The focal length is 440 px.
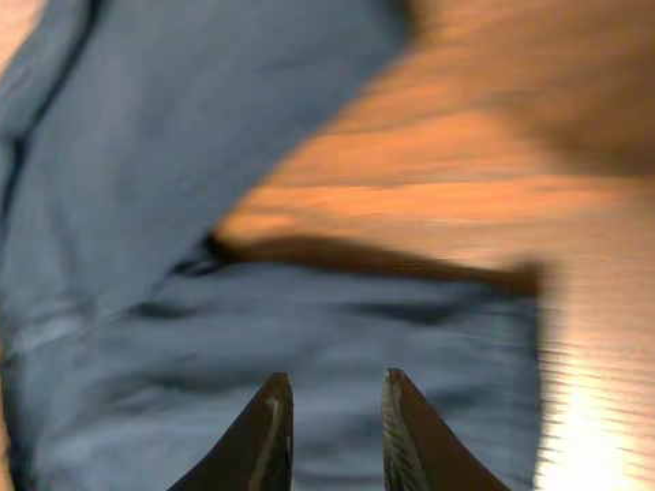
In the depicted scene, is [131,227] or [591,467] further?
[131,227]

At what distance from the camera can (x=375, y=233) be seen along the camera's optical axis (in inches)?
7.79

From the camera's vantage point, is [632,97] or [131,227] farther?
[131,227]

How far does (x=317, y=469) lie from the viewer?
228 mm

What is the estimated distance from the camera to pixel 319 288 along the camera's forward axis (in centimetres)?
21.8

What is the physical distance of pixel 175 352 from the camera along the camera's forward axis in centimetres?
28.9

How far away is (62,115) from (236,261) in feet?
0.709

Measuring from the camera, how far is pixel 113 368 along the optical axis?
1.097 ft

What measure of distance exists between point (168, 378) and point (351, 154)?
0.198 m

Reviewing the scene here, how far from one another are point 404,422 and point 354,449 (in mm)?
161

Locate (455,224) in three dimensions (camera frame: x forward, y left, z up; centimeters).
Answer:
(17.7, -5.1, 0.9)

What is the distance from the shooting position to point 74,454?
0.382 m

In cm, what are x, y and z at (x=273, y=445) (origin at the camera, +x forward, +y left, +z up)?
(7.0, 0.8, -3.2)

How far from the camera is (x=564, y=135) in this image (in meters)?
0.152

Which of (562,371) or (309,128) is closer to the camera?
(562,371)

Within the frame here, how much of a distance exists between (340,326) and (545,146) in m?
0.118

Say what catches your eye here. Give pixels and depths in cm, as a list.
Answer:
- shorts (244, 368): 25.3 cm

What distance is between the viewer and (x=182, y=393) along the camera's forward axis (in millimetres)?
288
